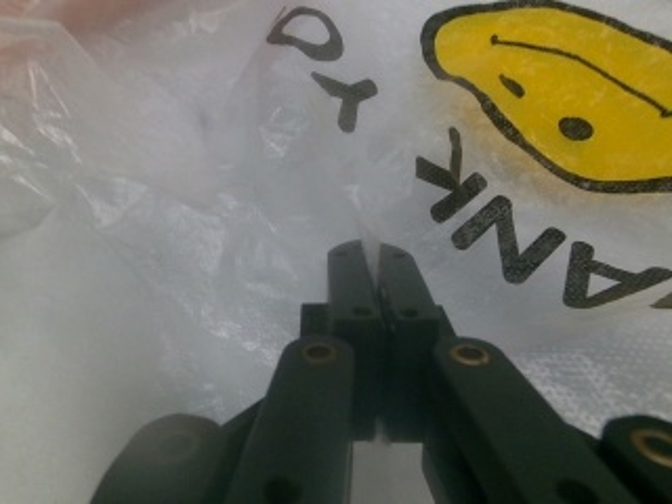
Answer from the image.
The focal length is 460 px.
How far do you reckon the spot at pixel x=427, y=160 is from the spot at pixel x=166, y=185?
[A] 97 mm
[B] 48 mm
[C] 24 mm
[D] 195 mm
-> [A] 97 mm
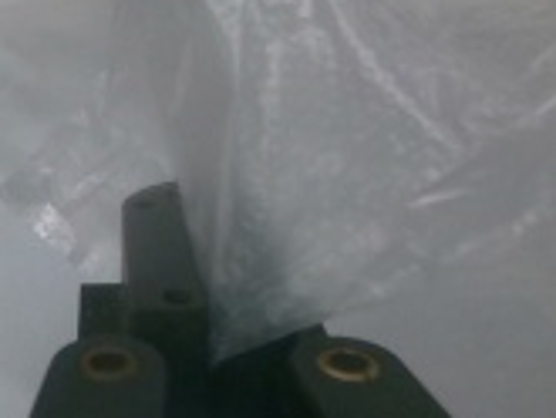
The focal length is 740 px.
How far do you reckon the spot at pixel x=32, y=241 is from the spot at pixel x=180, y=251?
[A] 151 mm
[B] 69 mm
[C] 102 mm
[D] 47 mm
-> [C] 102 mm
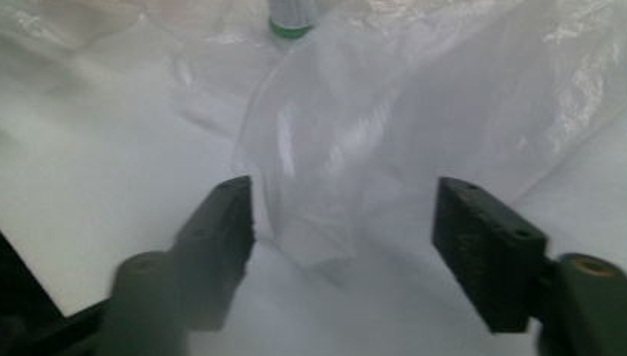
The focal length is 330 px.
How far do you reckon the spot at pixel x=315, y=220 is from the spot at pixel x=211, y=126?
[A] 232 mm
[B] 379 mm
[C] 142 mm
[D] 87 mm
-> [D] 87 mm
